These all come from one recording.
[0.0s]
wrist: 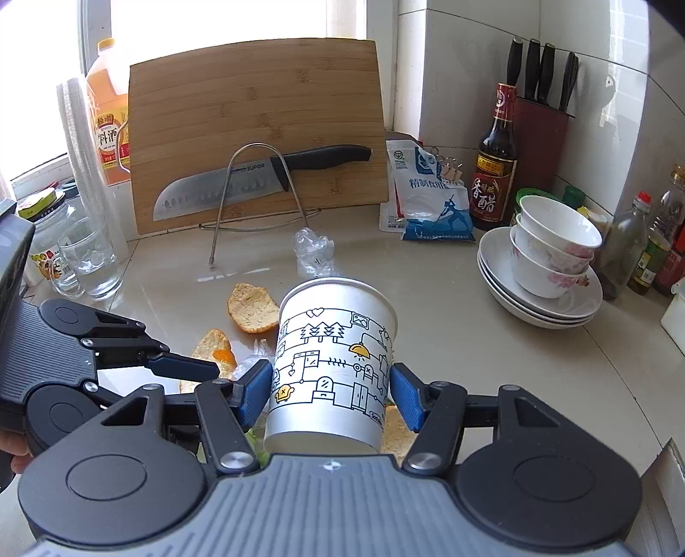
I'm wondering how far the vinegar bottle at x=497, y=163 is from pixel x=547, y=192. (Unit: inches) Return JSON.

{"result_in": 5.6}

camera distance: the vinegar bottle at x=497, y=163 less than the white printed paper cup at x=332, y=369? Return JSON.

{"result": false}

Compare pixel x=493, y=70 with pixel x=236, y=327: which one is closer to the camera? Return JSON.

{"result": "pixel x=236, y=327"}

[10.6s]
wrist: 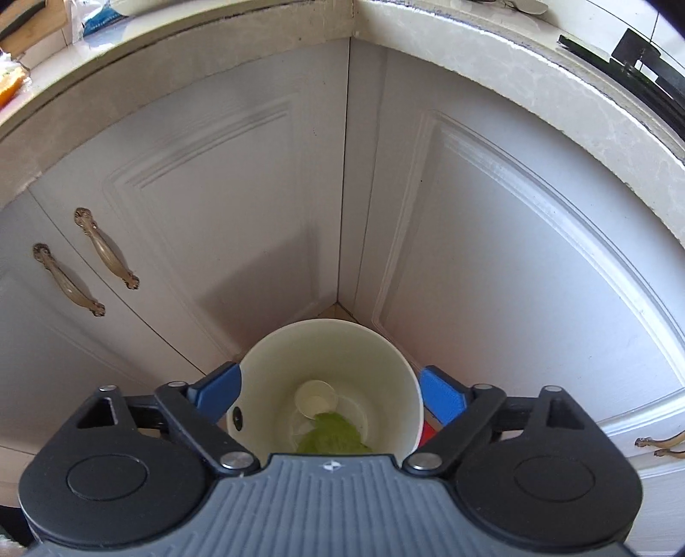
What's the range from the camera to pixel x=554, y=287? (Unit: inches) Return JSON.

{"result_in": 11.3}

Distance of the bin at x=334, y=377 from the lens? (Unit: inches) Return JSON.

{"result_in": 22.4}

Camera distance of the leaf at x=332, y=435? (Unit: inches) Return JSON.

{"result_in": 20.6}

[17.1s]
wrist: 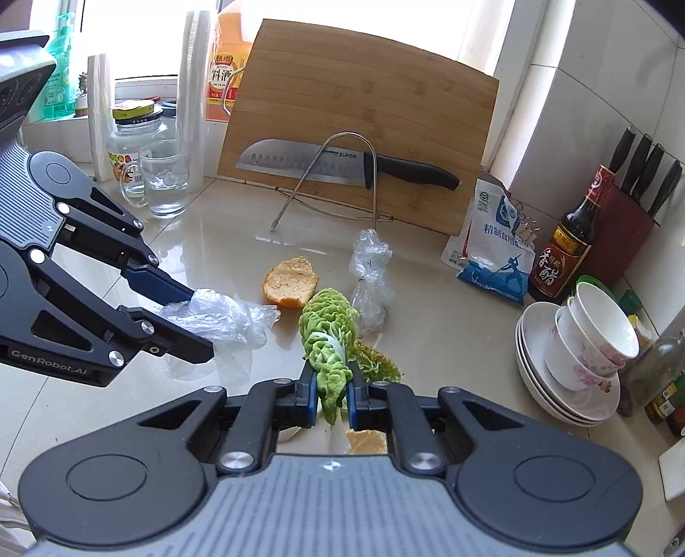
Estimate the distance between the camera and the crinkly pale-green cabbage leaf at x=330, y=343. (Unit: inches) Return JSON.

{"result_in": 5.6}

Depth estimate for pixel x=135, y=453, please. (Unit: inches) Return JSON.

{"result_in": 2.0}

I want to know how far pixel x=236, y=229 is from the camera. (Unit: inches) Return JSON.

{"result_in": 16.5}

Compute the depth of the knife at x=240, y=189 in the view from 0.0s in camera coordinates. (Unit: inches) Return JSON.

{"result_in": 14.9}

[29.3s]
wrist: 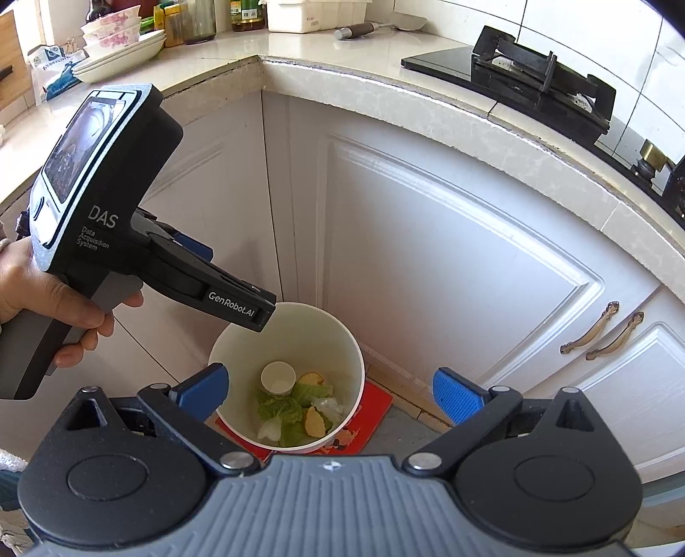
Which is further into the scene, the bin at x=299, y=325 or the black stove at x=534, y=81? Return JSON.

{"result": "bin"}

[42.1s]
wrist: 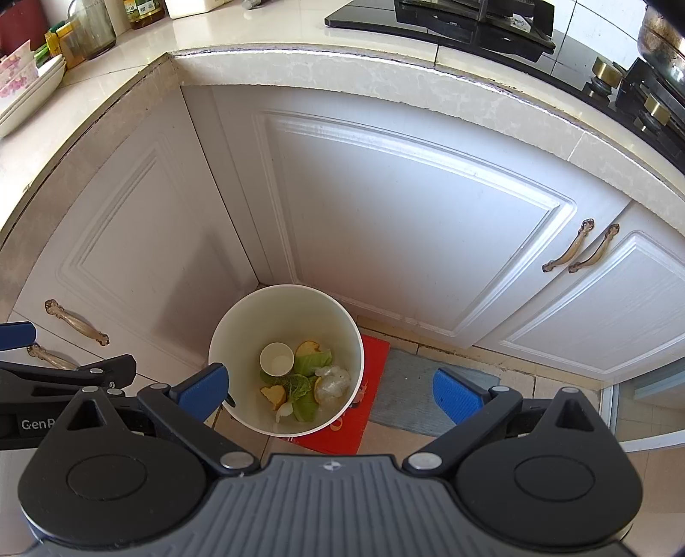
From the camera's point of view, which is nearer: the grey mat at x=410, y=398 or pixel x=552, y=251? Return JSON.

{"result": "pixel x=552, y=251"}

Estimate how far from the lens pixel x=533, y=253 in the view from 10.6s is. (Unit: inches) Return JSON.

{"result_in": 11.4}

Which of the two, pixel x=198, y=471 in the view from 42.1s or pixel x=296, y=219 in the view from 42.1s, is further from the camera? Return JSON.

{"result": "pixel x=296, y=219 in the view from 42.1s"}

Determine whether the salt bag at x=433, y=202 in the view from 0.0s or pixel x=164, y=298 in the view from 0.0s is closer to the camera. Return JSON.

{"result": "pixel x=164, y=298 in the view from 0.0s"}

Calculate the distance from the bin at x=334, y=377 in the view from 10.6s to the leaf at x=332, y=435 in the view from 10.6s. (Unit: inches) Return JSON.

{"result_in": 4.2}

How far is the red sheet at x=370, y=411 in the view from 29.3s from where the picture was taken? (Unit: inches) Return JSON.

{"result_in": 28.6}

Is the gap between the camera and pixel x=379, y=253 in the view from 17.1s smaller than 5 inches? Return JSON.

{"result": false}

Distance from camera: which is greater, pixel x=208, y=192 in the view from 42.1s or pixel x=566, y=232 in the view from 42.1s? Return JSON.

{"result": "pixel x=208, y=192 in the view from 42.1s"}

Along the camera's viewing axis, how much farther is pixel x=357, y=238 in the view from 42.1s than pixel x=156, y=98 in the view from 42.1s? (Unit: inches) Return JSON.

{"result_in": 11.9}

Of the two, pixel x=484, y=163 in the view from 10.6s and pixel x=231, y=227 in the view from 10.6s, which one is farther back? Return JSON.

{"result": "pixel x=231, y=227 in the view from 10.6s"}

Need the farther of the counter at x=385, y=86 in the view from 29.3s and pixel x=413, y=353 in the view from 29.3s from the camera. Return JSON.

{"result": "pixel x=413, y=353 in the view from 29.3s"}

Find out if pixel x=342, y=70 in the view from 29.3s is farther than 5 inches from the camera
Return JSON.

{"result": true}

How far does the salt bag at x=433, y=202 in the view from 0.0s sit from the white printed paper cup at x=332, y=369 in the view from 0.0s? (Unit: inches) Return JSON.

{"result_in": 14.8}

